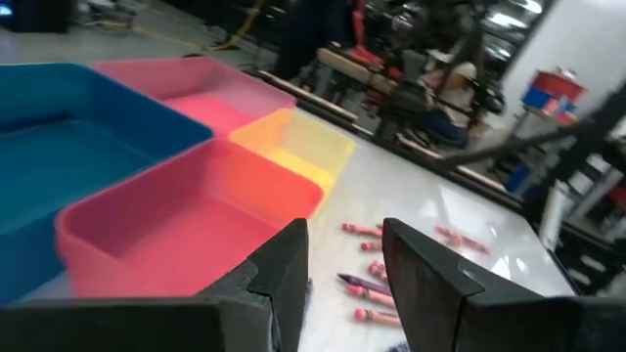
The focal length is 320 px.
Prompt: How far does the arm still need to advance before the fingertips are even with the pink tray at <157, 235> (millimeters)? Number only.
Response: 150

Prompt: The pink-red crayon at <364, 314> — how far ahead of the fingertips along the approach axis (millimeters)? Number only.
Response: 135

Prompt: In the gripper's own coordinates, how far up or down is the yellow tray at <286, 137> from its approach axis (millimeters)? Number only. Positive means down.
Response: 60

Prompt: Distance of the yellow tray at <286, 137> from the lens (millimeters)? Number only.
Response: 536

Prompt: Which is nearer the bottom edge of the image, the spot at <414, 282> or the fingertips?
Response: the spot at <414, 282>

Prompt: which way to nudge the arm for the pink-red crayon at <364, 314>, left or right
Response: right

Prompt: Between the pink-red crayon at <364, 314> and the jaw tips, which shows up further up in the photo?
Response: the jaw tips

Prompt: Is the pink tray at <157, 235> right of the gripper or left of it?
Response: left

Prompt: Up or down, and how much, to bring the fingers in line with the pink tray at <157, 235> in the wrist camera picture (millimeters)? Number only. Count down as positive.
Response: 87

